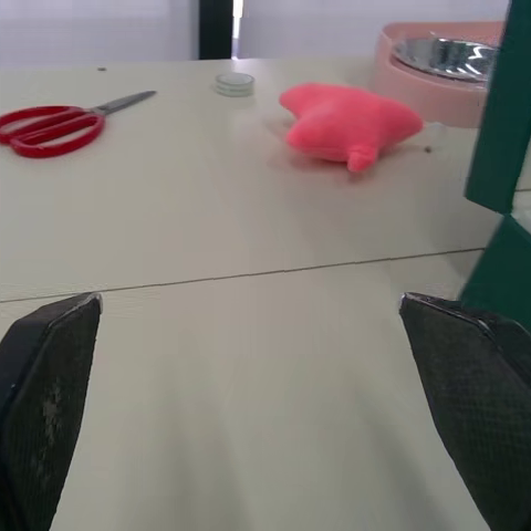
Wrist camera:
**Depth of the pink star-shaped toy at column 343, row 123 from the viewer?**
Around 12.6 in

